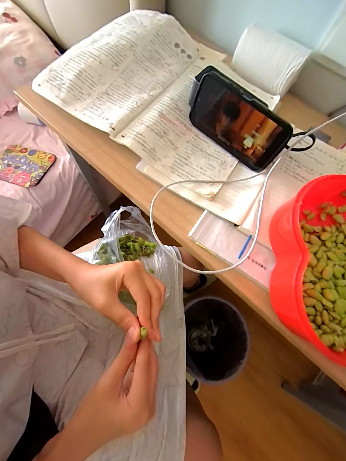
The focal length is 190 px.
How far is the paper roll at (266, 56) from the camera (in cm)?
37.7
